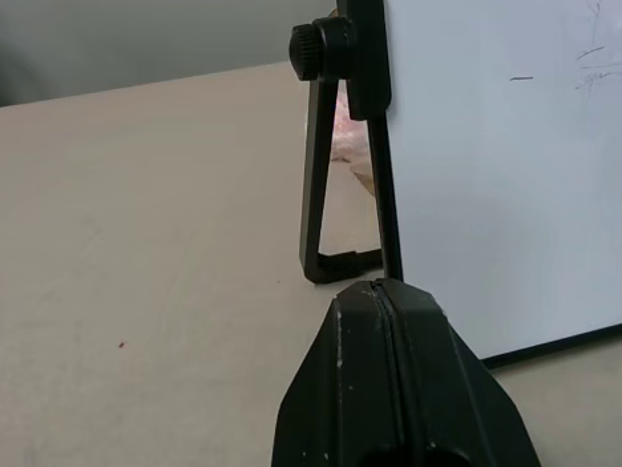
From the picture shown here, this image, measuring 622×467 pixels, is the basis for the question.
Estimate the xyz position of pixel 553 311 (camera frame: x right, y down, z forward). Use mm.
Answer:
(79, 25, 167)

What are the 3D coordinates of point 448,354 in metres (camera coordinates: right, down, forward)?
(0.018, 0.016, 0.070)

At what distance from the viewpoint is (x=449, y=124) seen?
5.73 inches

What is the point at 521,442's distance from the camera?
61 millimetres

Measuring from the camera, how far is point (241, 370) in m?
0.18

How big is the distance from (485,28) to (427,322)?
0.10 meters

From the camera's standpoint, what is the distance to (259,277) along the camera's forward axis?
0.23m

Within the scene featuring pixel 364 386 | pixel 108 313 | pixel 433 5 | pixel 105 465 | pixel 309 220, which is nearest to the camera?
pixel 364 386

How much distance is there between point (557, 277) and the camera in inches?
6.45

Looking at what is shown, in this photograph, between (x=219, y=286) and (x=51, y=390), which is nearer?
(x=51, y=390)

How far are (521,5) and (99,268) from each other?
0.694 ft

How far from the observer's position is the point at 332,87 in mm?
141

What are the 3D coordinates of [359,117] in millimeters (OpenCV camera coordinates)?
(13, -30, 138)

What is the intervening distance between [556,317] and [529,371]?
20mm

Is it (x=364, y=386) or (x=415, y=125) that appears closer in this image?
(x=364, y=386)

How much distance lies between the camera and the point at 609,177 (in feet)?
0.52

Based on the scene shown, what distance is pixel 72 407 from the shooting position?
0.590 feet

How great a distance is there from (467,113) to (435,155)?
0.046ft

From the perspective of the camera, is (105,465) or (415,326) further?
(105,465)

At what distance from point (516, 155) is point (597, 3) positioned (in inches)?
1.81

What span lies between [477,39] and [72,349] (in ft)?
0.60

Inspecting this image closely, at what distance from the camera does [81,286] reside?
0.24m

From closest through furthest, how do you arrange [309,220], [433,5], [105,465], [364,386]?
[364,386], [433,5], [105,465], [309,220]
